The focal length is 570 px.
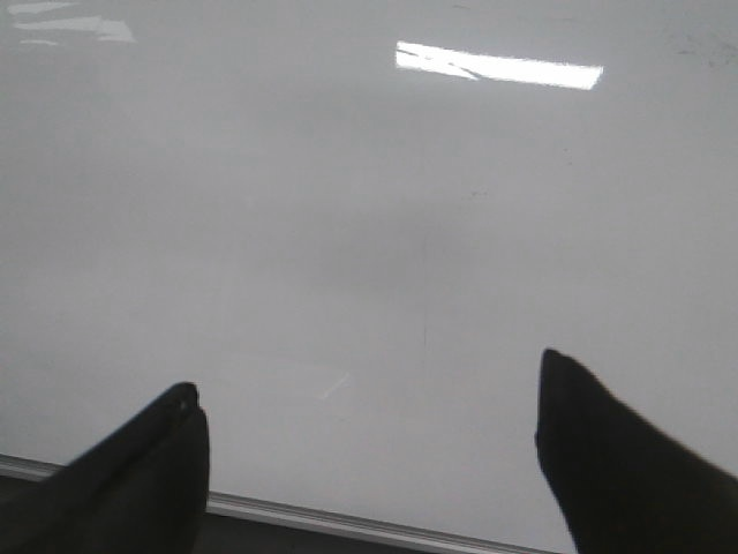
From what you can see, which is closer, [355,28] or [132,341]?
[355,28]

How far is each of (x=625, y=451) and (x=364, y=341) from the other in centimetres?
29.0

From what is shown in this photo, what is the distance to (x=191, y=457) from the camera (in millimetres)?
105

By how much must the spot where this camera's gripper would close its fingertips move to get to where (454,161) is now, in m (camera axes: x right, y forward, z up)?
(0.049, 0.211, 0.091)

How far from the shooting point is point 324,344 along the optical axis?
0.374 metres

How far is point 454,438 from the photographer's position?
0.382 m

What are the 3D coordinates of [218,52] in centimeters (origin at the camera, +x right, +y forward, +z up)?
(-8.4, 32.8, 12.1)

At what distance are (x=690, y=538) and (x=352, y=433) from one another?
340 millimetres

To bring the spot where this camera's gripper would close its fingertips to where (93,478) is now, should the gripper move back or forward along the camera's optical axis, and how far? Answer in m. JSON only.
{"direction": "back", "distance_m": 0.038}

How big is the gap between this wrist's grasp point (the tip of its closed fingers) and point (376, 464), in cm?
30.0

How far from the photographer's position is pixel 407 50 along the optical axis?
1.028 ft

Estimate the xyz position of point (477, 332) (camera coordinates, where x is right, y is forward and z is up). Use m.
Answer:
(0.071, 0.358, -0.043)

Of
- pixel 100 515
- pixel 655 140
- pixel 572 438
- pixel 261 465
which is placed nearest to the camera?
pixel 100 515

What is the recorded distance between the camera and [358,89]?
0.323 m

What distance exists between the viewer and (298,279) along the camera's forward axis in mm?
363

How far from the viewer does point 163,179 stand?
0.355 meters

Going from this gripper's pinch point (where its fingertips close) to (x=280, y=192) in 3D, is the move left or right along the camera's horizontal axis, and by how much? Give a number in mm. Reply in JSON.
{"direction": "left", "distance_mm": 55}

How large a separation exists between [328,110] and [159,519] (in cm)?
27.0

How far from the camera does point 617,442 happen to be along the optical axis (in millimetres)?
85

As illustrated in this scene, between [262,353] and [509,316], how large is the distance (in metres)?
0.164

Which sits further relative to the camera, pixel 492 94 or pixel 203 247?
pixel 203 247

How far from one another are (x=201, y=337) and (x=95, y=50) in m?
0.188

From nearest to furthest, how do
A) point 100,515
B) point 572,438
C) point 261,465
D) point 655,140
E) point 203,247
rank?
point 100,515 → point 572,438 → point 655,140 → point 203,247 → point 261,465

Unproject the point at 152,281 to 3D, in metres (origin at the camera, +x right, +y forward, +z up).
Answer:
(-0.140, 0.377, -0.011)

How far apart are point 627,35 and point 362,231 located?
17.7 cm

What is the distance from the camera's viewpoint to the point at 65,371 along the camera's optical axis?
40.7cm
